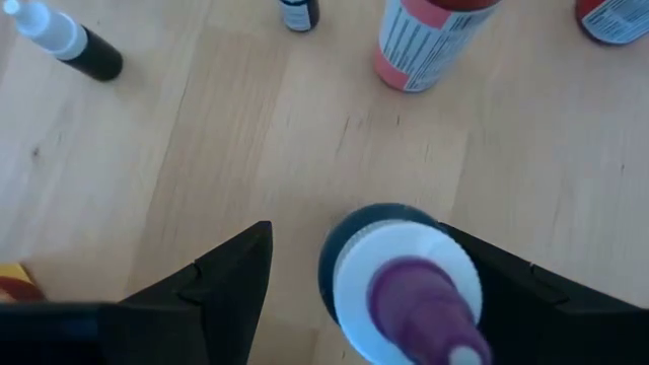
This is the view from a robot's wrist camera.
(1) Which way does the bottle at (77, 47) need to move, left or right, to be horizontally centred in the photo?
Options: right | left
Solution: right
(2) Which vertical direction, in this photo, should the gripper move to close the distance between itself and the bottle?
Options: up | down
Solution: up
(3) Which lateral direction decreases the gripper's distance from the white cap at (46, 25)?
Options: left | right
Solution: left
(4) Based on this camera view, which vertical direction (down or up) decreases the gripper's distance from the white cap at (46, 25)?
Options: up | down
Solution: up
